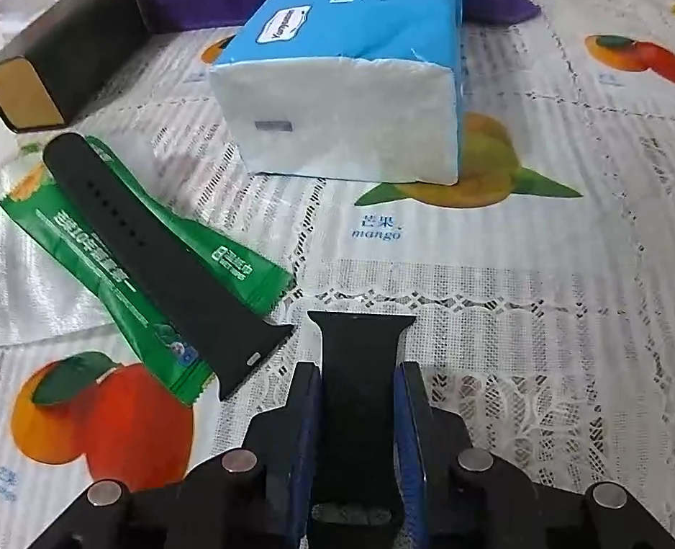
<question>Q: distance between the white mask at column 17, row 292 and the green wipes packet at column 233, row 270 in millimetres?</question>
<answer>Approximately 96 millimeters.</answer>
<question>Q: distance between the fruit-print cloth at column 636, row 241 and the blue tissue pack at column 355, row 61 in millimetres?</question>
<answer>Approximately 120 millimeters.</answer>
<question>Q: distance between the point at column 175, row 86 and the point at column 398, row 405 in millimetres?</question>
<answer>Approximately 236 millimeters.</answer>
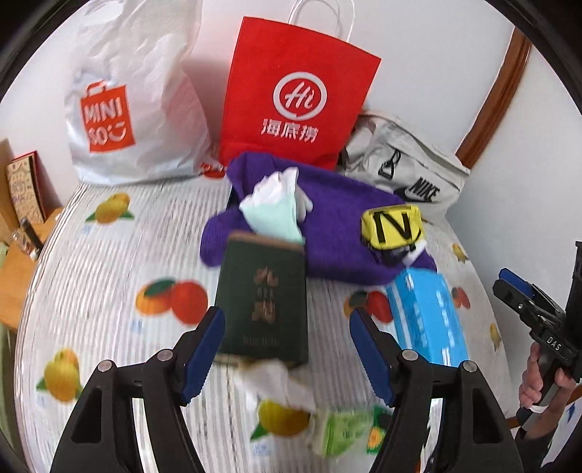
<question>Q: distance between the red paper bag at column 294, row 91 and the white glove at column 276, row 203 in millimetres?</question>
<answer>Approximately 194 millimeters.</answer>
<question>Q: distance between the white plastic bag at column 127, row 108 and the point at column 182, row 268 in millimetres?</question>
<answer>Approximately 211 millimeters.</answer>
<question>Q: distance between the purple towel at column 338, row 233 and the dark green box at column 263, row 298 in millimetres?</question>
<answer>Approximately 203 millimeters.</answer>
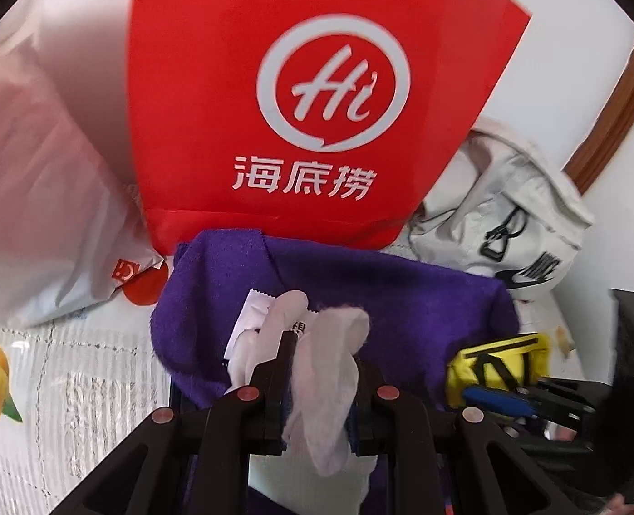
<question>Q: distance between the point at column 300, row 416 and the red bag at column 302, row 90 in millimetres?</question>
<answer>Approximately 145 millimeters.</answer>
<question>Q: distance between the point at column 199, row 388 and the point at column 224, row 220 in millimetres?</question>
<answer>Approximately 117 millimeters.</answer>
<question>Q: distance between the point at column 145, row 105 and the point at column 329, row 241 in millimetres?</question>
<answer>Approximately 174 millimeters.</answer>
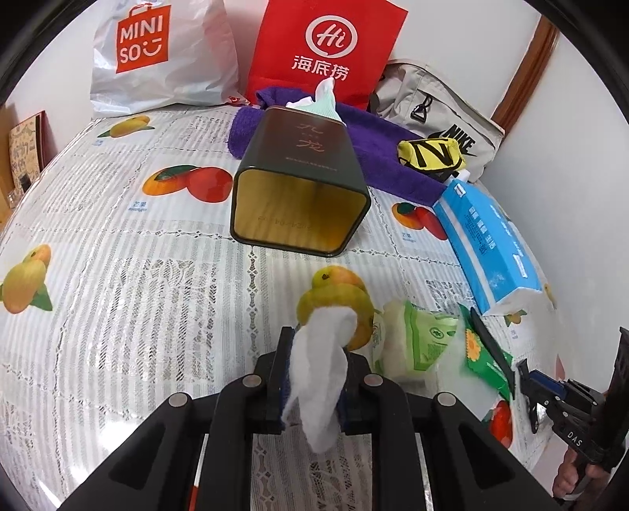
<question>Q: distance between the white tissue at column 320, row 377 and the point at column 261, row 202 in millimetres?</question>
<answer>Approximately 100 millimeters.</answer>
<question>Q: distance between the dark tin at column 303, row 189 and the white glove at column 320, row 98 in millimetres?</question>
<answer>Approximately 188 millimeters.</answer>
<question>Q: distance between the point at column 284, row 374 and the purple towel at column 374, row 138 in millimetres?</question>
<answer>Approximately 406 millimeters.</answer>
